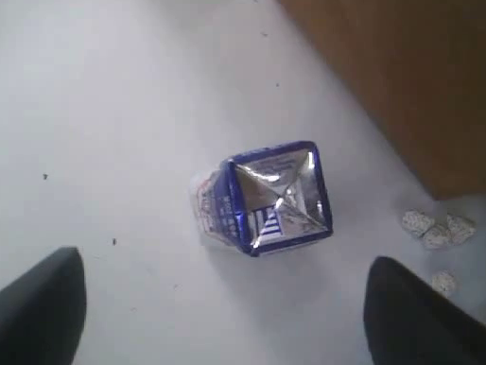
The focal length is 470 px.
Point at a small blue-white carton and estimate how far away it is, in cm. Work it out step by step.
Position in the image: (269, 200)
Endpoints: (249, 151), (271, 251)
Size in the image = √((271 − 249)² + (251 − 151)²) = 102 px
Physical size ≈ 4.4 cm
Depth = focal length × physical size ÷ size in the image = 470 × 4.4 ÷ 102 = 20.3 cm
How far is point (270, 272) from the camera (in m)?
0.301
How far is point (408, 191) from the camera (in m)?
0.321
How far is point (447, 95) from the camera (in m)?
0.239
